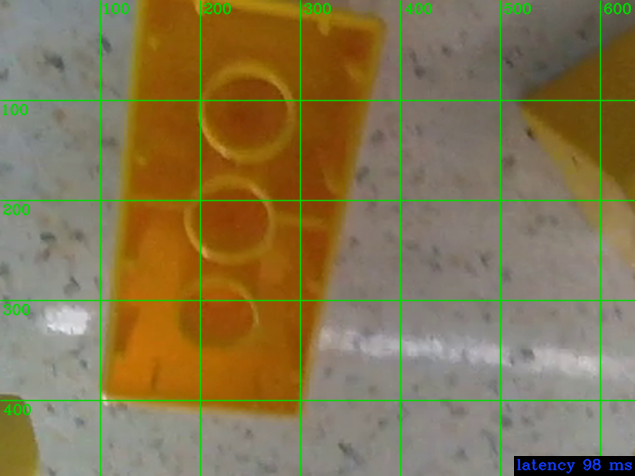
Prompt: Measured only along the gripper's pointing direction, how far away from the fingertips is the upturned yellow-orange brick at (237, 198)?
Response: 0.9 in

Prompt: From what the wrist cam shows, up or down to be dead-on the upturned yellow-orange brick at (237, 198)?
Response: up

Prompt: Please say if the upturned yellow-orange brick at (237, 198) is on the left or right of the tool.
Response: left

